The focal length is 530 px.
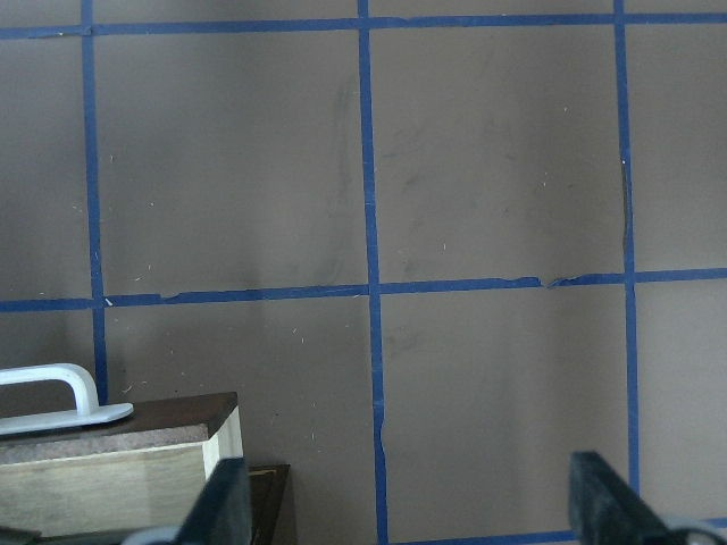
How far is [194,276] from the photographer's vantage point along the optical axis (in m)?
0.464

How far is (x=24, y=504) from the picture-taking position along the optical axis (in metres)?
0.339

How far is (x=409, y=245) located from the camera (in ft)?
1.553

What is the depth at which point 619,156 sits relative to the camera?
1.580 ft

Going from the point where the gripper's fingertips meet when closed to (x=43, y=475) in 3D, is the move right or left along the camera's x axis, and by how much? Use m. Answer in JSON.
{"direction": "left", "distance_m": 0.220}

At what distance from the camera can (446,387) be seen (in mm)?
478

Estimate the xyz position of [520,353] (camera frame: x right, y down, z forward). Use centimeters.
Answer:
(14.2, 7.2, 48.1)

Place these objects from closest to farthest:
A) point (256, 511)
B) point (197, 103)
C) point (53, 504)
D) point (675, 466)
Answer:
point (53, 504) < point (256, 511) < point (197, 103) < point (675, 466)

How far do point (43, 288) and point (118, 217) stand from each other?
90 mm

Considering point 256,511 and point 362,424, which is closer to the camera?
point 256,511

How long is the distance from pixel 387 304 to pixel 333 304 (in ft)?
0.160

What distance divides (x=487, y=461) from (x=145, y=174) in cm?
39.9

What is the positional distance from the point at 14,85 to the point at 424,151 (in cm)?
35.9

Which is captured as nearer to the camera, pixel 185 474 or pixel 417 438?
pixel 185 474

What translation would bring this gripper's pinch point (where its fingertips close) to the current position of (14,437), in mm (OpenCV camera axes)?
(-235, 46, 173)

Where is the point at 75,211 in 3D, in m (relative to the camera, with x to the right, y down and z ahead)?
(-0.251, -0.055, 0.457)

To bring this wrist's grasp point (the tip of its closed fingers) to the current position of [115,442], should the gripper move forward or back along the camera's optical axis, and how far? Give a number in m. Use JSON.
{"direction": "forward", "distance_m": 0.163}

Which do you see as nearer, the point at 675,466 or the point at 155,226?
the point at 155,226

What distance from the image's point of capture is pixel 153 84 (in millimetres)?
457

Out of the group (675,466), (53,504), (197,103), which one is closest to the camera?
(53,504)

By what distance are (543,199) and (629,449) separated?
24.6 centimetres

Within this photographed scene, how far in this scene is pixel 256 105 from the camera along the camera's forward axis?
462mm

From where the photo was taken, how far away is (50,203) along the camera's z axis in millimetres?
456

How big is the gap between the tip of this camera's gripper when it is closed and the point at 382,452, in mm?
333

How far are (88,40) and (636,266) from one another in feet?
1.731

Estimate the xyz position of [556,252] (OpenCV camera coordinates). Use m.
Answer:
(0.174, -0.020, 0.481)

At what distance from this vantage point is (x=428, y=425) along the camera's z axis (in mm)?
478
